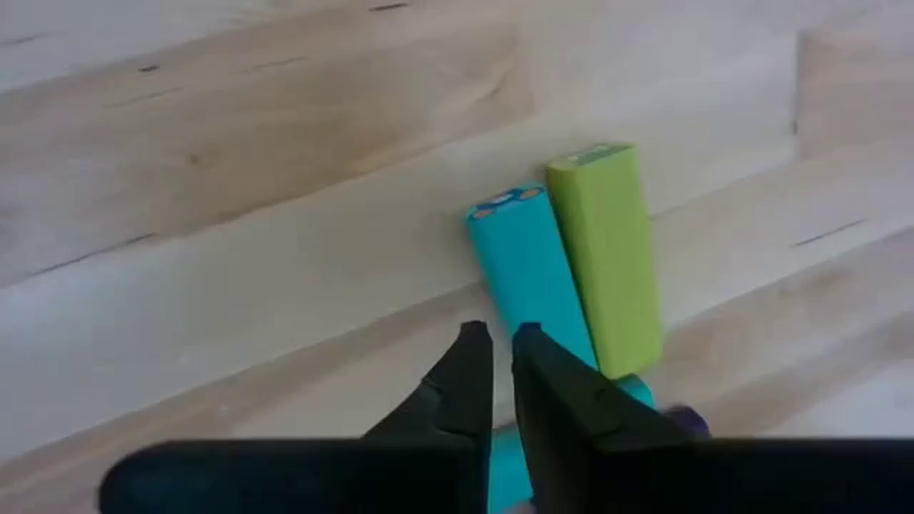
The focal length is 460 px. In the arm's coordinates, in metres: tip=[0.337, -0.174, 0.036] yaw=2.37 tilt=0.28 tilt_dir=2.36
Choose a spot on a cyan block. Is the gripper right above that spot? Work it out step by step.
Cyan block: pixel (521, 264)
Going straight down, the gripper lands at: (456, 277)
Error right in the image ≈ 0.016 m
Error up in the image ≈ 0.007 m
Image right, in the arm's axes = (cos(yaw), sin(yaw)) = (cos(2.37), sin(2.37)) = (-0.717, 0.697)
Image up, in the arm's axes = (-sin(yaw), cos(yaw)) = (-0.697, -0.717)
Move = error right × image right + error up × image up = 0.016 × (-0.717, 0.697) + 0.007 × (-0.697, -0.717) = (-0.016, 0.006) m
Target = tip + move = (0.337, -0.174) + (-0.016, 0.006) = (0.321, -0.168) m
Distance to move = √((-0.016)² + 0.006²) = 0.017 m
Lined up (within 0.02 m)? 0.017 < 0.02, so yes
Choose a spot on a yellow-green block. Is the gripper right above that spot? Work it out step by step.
Yellow-green block: pixel (607, 257)
Going straight down, the gripper lands at: (456, 277)
Error right in the image ≈ 0.045 m
Error up in the image ≈ 0.007 m
Image right, in the arm's axes = (cos(yaw), sin(yaw)) = (cos(2.37), sin(2.37)) = (-0.717, 0.697)
Image up, in the arm's axes = (-sin(yaw), cos(yaw)) = (-0.697, -0.717)
Move = error right × image right + error up × image up = 0.045 × (-0.717, 0.697) + 0.007 × (-0.697, -0.717) = (-0.037, 0.026) m
Target = tip + move = (0.337, -0.174) + (-0.037, 0.026) = (0.300, -0.148) m
Distance to move = √((-0.037)² + 0.026²) = 0.045 m
Lined up (within 0.02 m)? 0.045 ≥ 0.02, so no
